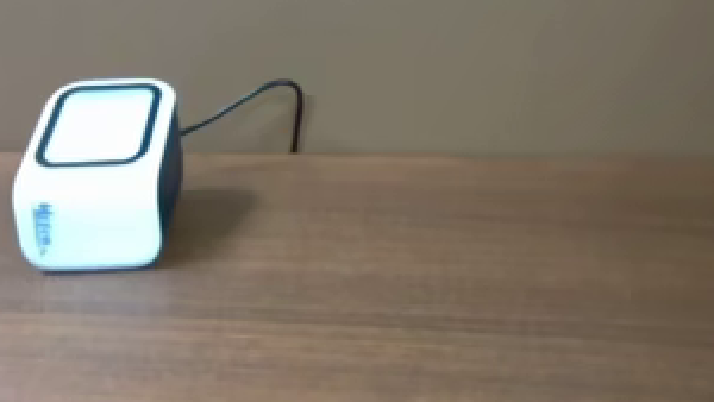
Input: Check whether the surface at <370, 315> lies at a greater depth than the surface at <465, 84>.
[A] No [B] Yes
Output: [A]
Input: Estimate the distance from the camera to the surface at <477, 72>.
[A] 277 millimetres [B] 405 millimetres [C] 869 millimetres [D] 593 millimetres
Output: [D]
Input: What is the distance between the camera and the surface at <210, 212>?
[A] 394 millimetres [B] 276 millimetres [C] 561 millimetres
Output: [C]
